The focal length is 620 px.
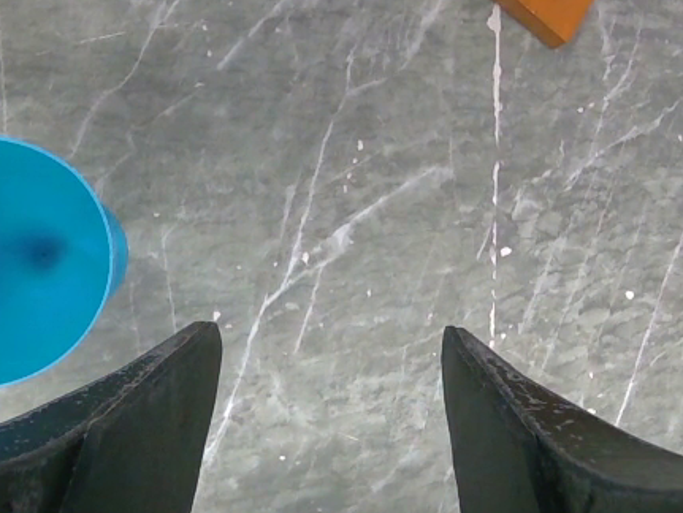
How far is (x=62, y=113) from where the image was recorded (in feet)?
1.195

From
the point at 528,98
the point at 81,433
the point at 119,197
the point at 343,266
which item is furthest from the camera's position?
the point at 528,98

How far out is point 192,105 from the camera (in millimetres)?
383

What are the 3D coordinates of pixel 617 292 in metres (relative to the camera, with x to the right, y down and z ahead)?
(0.210, 0.027, 0.465)

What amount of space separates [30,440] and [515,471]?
62mm

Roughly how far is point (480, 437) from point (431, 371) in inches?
13.08

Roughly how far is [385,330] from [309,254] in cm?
7.3

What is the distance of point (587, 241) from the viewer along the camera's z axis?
45.8cm

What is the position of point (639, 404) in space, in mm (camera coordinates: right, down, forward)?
(231, 115, 472)

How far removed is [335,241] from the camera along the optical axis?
1.339 feet

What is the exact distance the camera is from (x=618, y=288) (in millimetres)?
465

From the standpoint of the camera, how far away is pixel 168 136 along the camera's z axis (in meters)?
0.380

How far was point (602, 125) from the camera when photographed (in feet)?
1.509

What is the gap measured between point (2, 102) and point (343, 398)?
0.272 m

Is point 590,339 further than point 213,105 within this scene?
Yes

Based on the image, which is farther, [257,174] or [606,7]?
[606,7]

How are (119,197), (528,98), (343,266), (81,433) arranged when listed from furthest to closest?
(528,98)
(343,266)
(119,197)
(81,433)

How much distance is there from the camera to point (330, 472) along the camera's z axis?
16.13 inches

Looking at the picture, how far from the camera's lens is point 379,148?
0.415m

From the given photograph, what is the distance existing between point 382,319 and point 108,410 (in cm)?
33.3

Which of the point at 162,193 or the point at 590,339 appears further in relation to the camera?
the point at 590,339

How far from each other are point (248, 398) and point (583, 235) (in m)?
0.269

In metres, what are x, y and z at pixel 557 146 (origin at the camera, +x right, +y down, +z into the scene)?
(0.158, -0.080, 0.450)
